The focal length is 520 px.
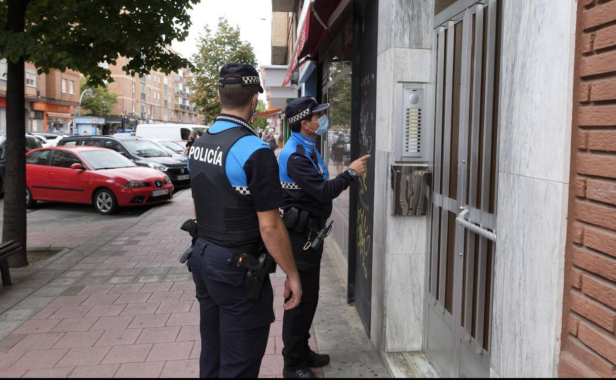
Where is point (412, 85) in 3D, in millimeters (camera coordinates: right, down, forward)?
(735, -731, 3668)

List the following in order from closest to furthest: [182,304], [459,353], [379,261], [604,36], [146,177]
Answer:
[604,36] < [459,353] < [379,261] < [182,304] < [146,177]

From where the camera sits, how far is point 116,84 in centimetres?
7681

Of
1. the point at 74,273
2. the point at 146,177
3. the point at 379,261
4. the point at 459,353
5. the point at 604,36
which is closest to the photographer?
the point at 604,36

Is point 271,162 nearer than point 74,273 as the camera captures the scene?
Yes

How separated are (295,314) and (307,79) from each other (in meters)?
8.89

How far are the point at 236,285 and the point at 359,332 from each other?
85.9 inches

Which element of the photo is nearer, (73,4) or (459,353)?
(459,353)

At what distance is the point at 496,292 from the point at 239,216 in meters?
1.30

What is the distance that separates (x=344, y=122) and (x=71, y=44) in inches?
154

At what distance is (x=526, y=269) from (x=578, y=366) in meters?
0.40

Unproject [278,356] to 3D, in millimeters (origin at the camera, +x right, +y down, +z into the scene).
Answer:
(-238, 1321, 4164)

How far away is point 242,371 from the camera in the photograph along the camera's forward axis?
2.68m

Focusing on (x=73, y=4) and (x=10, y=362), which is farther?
(x=73, y=4)

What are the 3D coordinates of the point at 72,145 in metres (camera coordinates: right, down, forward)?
(-6.75, -1.27, 14.99)

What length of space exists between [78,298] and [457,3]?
4837 mm

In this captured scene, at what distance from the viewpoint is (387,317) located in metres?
3.82

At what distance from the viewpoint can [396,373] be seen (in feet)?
11.8

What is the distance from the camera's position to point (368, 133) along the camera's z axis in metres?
4.36

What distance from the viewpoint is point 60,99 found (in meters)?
53.7

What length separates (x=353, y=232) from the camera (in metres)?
5.09

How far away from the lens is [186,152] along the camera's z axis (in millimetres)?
15789

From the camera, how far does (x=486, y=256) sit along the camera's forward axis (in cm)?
284
